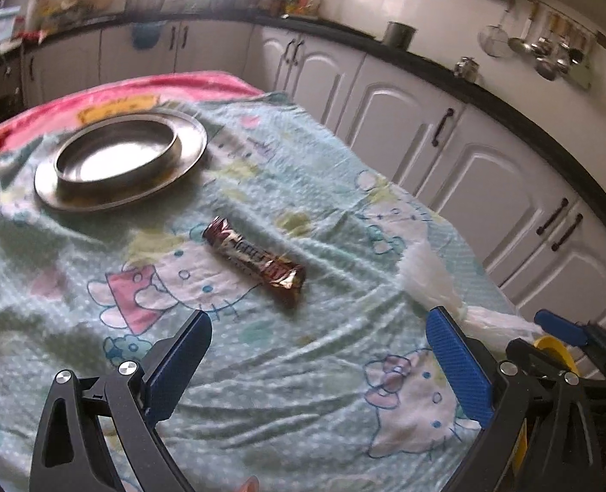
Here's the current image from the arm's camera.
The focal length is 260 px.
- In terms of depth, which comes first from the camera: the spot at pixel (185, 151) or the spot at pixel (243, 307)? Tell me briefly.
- Looks like the spot at pixel (243, 307).
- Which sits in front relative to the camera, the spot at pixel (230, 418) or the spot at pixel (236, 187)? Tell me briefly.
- the spot at pixel (230, 418)
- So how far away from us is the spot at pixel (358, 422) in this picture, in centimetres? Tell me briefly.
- About 12.3 centimeters from the camera.
